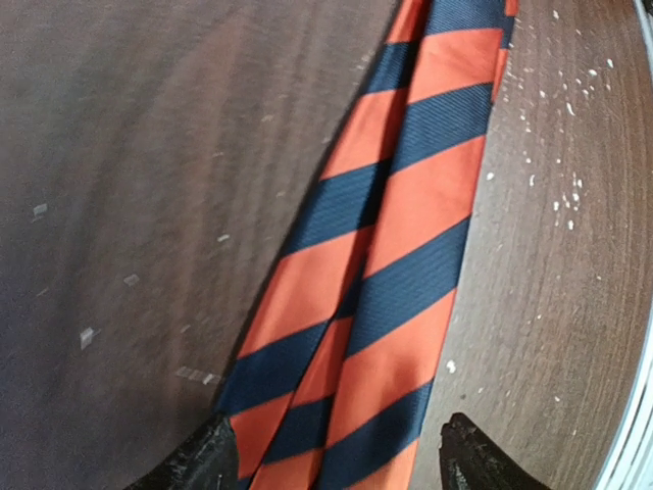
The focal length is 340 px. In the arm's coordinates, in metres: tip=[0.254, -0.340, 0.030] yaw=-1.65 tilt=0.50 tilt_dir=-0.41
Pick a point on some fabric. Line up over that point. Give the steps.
Fabric: pixel (324, 395)
Spot straight below the gripper: (334, 421)
Error right in the picture ≈ -0.003 m
Error up in the picture ≈ 0.008 m
Picture right, in the arm's axes = (cos(yaw), sin(yaw)) = (cos(-1.65), sin(-1.65)) = (-0.079, -0.997)
Picture up, in the arm's axes = (-sin(yaw), cos(yaw)) = (0.997, -0.079)
Move = error right × picture right + error up × picture up = -0.003 × (-0.079, -0.997) + 0.008 × (0.997, -0.079) = (0.008, 0.002) m
Goal = tip + move = (0.254, -0.340) + (0.008, 0.002) = (0.262, -0.338) m
Distance to move = √(0.008² + 0.002²) = 0.008 m
Lined up before the move (within 0.02 m)? 0.008 < 0.02, so yes
